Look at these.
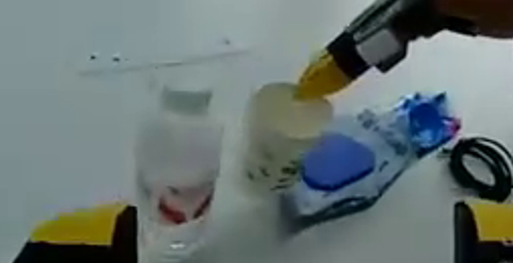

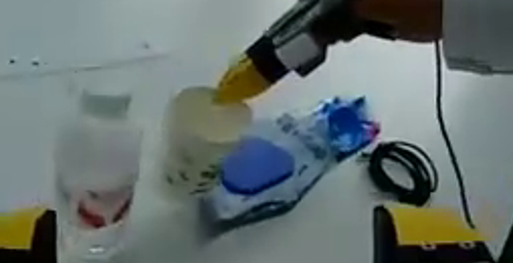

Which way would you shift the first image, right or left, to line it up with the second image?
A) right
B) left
B
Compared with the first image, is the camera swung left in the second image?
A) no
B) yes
A
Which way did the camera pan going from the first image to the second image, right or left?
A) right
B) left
A
